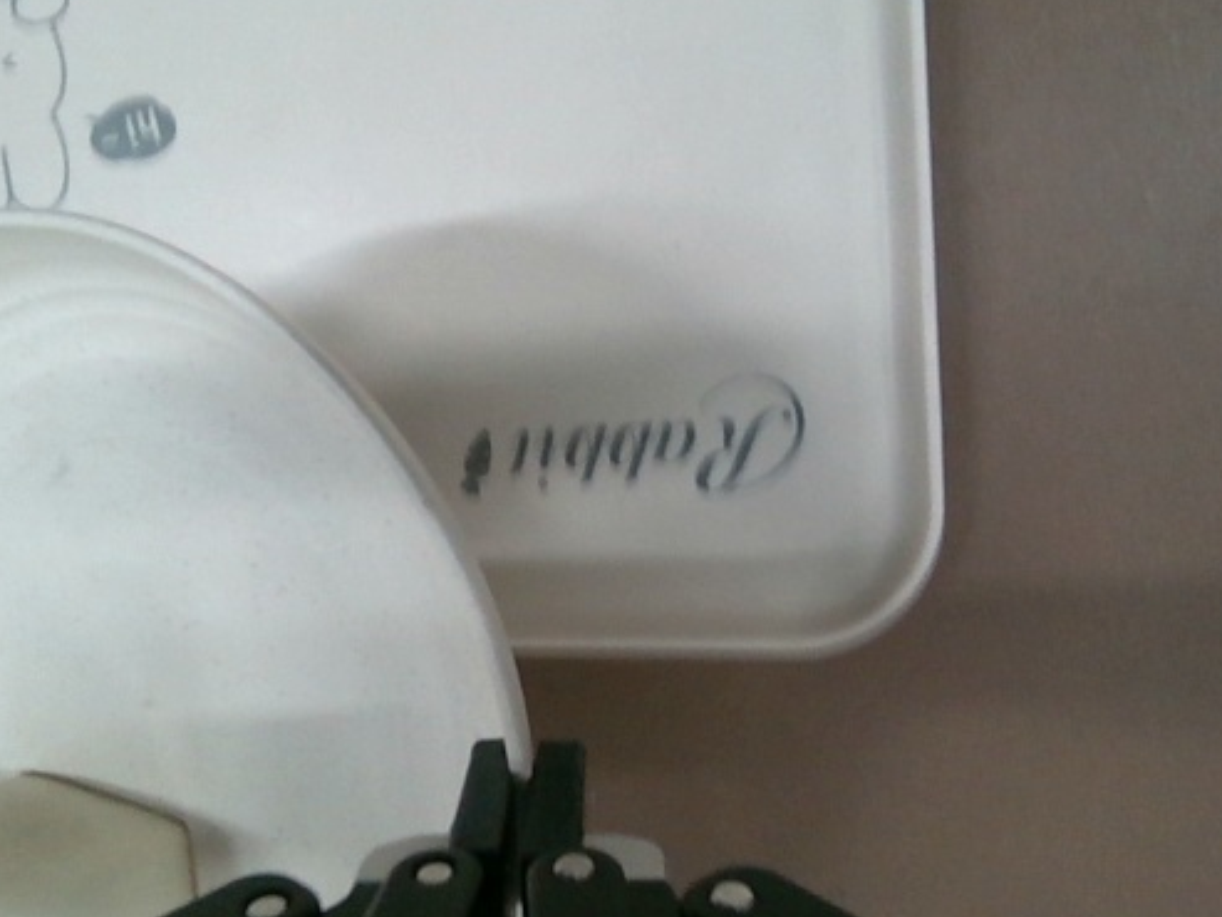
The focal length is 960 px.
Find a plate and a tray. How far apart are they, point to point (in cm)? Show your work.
Plate: pixel (115, 546), depth ~ 18.9 cm
Tray: pixel (553, 130), depth ~ 21.9 cm
Offset across the image ~ 12.6 cm
Depth offset = 21.9 - 18.9 = 3.0 cm
Straight-line distance = sqrt(offset across the image**2 + depth offset**2) = sqrt(12.6**2 + 3.0**2) = 13.0 cm
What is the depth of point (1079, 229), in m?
0.200
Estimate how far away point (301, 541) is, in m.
0.175
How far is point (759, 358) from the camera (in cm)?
21.5
